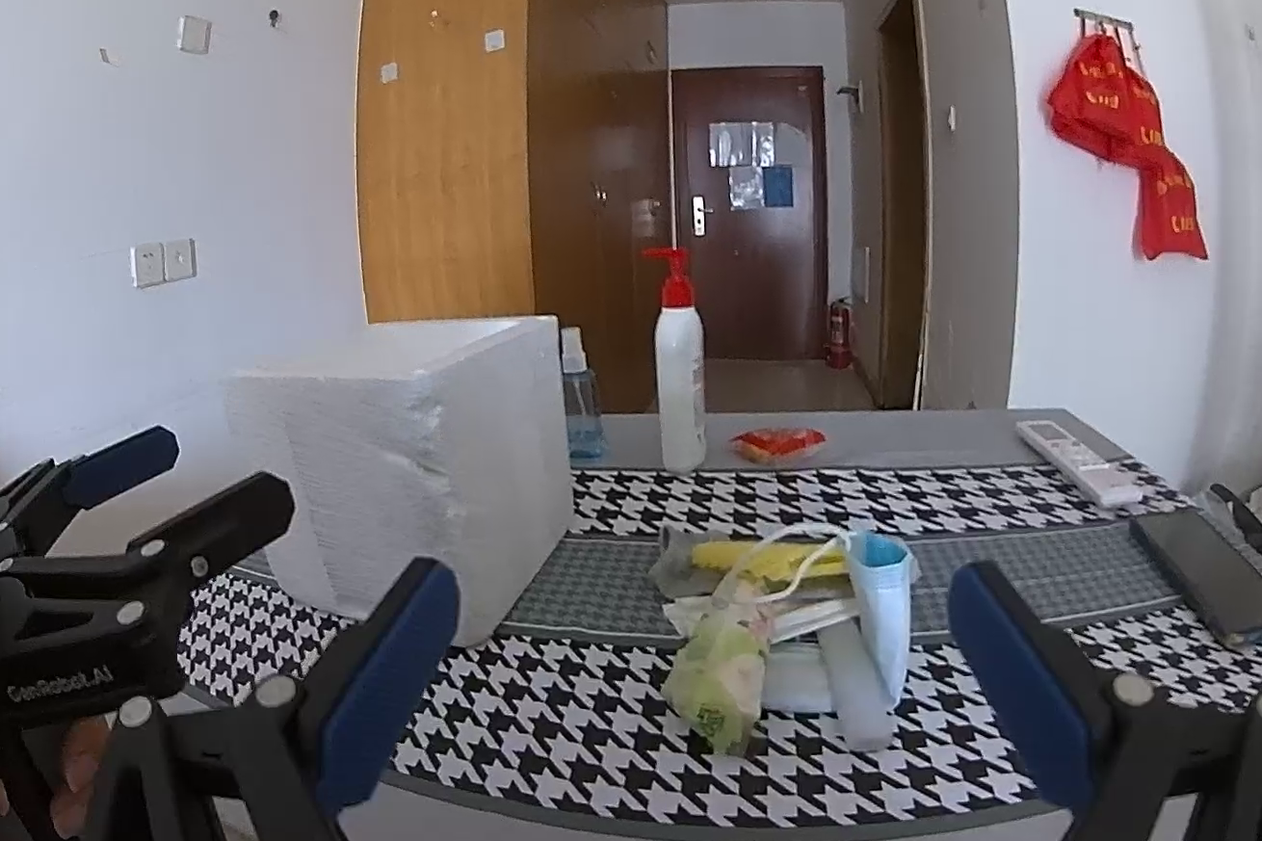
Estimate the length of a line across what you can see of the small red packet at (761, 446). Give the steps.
Real size ≈ 8.4 cm
Edge pixels: (731, 446), (819, 446)
Size in the image = 819 - 731 = 88 px
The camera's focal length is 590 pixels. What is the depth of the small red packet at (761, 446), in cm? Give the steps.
Distance from the camera = focal length * real size / size in the image = 590 * 8.4 / 88 = 56.3 cm
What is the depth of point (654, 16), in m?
3.04
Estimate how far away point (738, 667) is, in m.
0.24
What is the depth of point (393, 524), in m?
0.28
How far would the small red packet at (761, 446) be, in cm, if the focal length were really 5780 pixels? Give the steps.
Distance from the camera = focal length * real size / size in the image = 5780 * 8.4 / 88 = 551.7 cm
